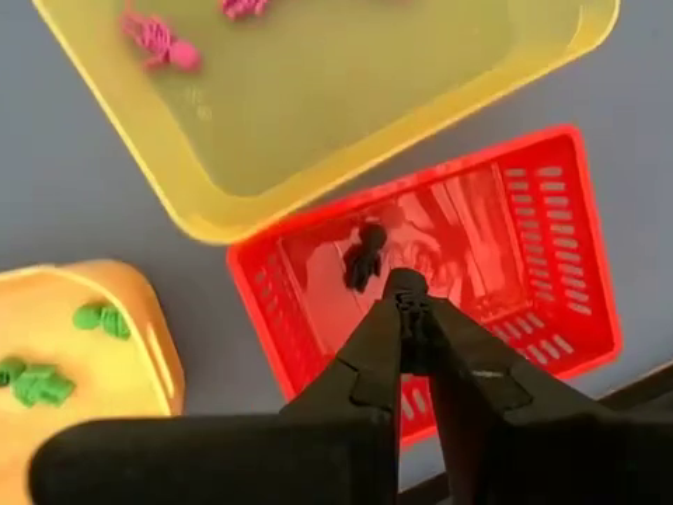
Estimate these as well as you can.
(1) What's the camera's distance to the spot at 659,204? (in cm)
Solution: 25.0cm
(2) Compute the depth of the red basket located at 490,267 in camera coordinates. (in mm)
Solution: 248mm
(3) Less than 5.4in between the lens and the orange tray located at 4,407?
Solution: No
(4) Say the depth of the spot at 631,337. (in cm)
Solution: 26.6cm
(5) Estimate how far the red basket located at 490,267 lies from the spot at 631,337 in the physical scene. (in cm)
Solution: 10.6cm
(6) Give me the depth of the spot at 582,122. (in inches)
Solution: 9.3in
